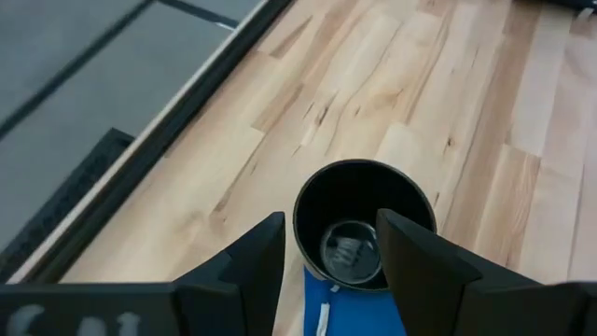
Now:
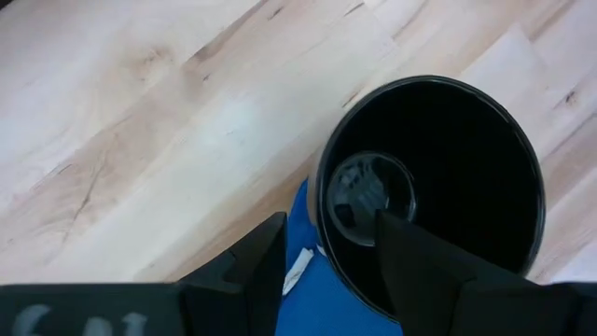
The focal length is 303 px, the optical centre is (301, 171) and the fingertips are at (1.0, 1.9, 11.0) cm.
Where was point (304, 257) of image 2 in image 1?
[325, 309]
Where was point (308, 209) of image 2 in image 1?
[313, 275]
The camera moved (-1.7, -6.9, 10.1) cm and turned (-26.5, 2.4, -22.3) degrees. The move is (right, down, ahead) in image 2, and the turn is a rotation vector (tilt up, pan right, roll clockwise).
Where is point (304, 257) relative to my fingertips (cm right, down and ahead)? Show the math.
Same point in image 1: (325, 309)
Lens distortion: small
Corrected for the turn = (325, 309) rotated by (26.5, -2.4, 22.3) degrees = (287, 160)
Disparity in y = 160 - 257 = -97 px
Pixels from centre = 160 - 171 = -11 px
Depth = (focal length * move down - pixels from centre * move ahead) / disparity = (303 * (-6.9) - (-11) * 10.1) / (-97) = (-2090.7 - (-111.1)) / (-97) = -1979.6 / (-97) = 20.4 cm
Right of the camera = (x - centre x) * depth / focal length = (304 - 301) * 20.4 / 303 = 0.2 cm
Down from the camera = (y - centre y) * depth / focal length = (257 - 171) * 20.4 / 303 = 5.8 cm
From the fingertips = (right, down, depth) - fingertips = (0.2, 5.8, 20.4) - (1.0, 1.9, 11.0) = (-0.8, 3.9, 9.4) cm
Would closing now pinch that exact spot? no
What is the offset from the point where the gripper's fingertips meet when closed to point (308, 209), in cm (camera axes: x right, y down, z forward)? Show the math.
Same point in image 1: (313, 275)
Lens distortion: small
Corrected for the turn = (313, 275) rotated by (26.5, -2.4, 22.3) degrees = (288, 129)
Disparity in y = 129 - 209 = -80 px
Pixels from centre = 129 - 171 = -42 px
Depth = (focal length * move down - pixels from centre * move ahead) / disparity = (303 * (-6.9) - (-42) * 10.1) / (-80) = (-2090.7 - (-424.2)) / (-80) = -1666.5 / (-80) = 20.8 cm
Right of the camera = (x - centre x) * depth / focal length = (308 - 301) * 20.8 / 303 = 0.5 cm
Down from the camera = (y - centre y) * depth / focal length = (209 - 171) * 20.8 / 303 = 2.6 cm
From the fingertips = (right, down, depth) - fingertips = (0.5, 2.6, 20.8) - (1.0, 1.9, 11.0) = (-0.5, 0.7, 9.8) cm
Would closing now pinch that exact spot? no
